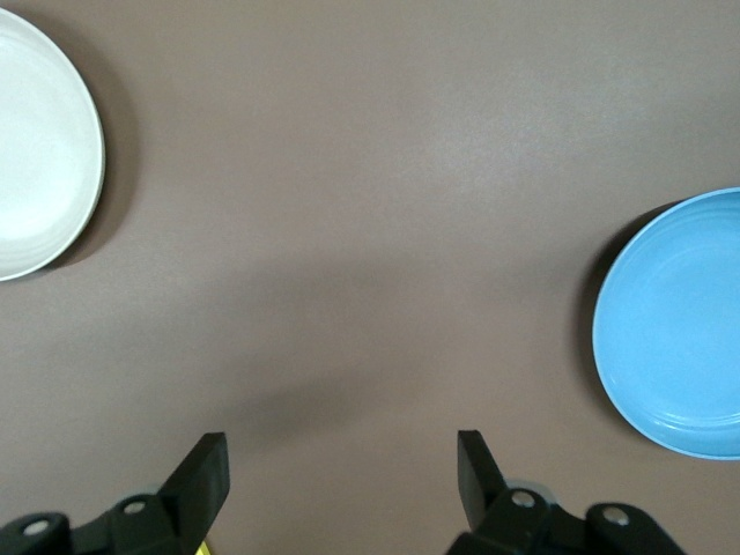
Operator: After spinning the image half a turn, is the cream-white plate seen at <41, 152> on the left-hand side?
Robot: No
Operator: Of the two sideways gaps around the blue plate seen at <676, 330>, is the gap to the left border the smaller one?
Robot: No
